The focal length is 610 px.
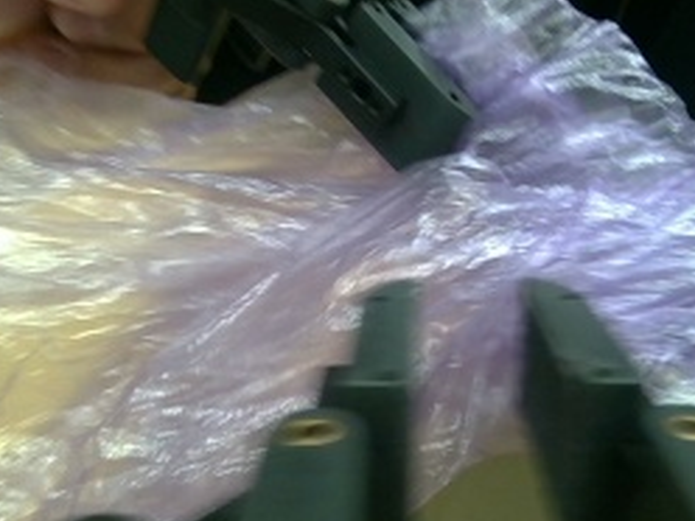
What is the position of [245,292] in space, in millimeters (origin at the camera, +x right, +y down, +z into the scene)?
(-20, 6, 123)

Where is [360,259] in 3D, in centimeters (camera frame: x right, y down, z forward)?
(0.3, 0.0, 11.7)

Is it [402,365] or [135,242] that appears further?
[135,242]

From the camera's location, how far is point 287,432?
6.6 centimetres

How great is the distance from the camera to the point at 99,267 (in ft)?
0.431

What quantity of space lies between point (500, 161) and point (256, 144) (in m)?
0.059

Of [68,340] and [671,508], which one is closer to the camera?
[671,508]

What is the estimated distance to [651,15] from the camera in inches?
54.65

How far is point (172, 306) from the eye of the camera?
0.408ft

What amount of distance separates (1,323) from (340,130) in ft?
0.266

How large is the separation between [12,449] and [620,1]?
1.581 metres

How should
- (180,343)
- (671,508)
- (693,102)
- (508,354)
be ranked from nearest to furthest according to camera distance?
1. (671,508)
2. (508,354)
3. (180,343)
4. (693,102)

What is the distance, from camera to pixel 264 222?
0.135 meters

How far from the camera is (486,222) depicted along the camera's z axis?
111 mm

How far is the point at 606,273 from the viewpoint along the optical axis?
0.323ft

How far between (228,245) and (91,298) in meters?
0.028

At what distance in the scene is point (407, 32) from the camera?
0.469 ft
